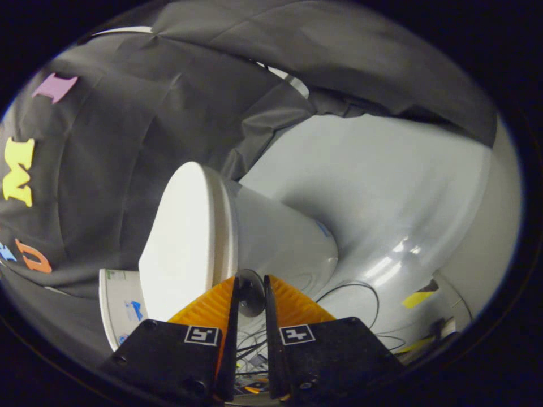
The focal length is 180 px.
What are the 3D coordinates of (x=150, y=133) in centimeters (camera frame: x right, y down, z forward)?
(-55.1, -38.1, 64.9)

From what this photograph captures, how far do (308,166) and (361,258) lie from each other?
0.406m

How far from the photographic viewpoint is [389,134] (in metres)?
0.420

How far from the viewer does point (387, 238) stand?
1.186ft

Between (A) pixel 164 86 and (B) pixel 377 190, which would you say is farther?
(A) pixel 164 86

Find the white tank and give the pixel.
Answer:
(118, 308)

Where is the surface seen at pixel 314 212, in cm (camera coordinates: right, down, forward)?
(13.4, 3.3, 56.1)

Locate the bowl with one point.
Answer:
[283, 237]

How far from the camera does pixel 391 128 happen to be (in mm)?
410

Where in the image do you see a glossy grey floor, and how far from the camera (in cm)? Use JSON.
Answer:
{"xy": [396, 186], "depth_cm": 38.7}

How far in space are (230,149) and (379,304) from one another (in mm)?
1030

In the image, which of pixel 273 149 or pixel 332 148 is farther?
pixel 273 149

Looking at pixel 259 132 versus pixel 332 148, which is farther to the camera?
pixel 259 132

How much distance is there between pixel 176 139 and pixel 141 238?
735 mm

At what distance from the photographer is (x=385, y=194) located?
40.6 centimetres

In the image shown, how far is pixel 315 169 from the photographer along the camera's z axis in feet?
2.008

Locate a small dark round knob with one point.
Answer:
[251, 294]

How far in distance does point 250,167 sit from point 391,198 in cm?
77.7

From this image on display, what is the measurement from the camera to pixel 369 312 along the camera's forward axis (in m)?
0.301

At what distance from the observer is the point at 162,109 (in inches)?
23.86

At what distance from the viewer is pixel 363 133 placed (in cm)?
49.6
